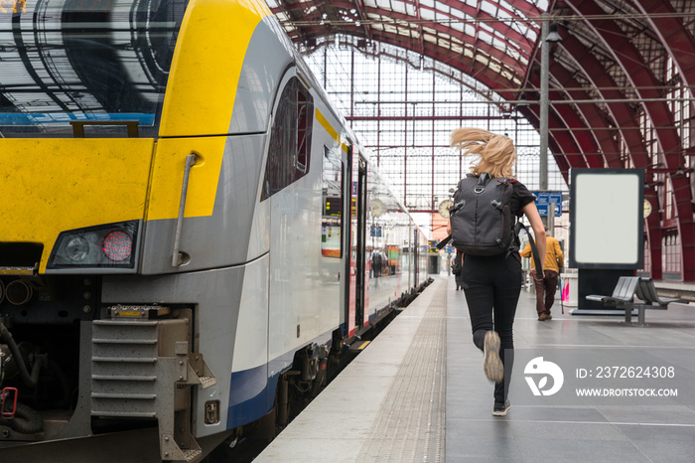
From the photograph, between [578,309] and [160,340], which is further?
[578,309]

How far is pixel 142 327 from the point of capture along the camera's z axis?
3.73 m

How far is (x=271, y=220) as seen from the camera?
14.8 ft

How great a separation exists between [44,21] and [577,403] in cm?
423

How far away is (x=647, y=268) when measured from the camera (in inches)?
1682

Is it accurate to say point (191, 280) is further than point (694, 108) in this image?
No

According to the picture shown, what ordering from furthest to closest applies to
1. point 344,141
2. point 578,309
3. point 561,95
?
point 561,95, point 578,309, point 344,141

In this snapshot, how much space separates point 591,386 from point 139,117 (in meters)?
4.20

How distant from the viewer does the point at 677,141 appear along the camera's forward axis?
1246 inches

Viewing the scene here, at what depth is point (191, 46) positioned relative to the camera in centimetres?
411

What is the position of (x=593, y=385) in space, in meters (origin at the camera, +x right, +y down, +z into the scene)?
(1.97, 1.24, 6.42)

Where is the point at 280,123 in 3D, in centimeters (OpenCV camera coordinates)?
(-39, -62, 461)

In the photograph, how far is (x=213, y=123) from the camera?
400cm

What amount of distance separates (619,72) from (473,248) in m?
36.2

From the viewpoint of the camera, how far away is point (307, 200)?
5.59m

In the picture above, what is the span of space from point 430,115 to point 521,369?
1899 inches

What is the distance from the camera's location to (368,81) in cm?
5419

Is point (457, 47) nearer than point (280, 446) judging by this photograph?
No

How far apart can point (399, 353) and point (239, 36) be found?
4.78 m

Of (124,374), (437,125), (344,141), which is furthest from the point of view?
(437,125)

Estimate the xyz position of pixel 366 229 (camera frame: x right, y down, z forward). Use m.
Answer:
(0.25, -0.03, 10.28)

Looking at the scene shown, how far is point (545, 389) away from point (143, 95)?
152 inches

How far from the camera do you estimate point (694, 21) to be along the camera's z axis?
24.9m
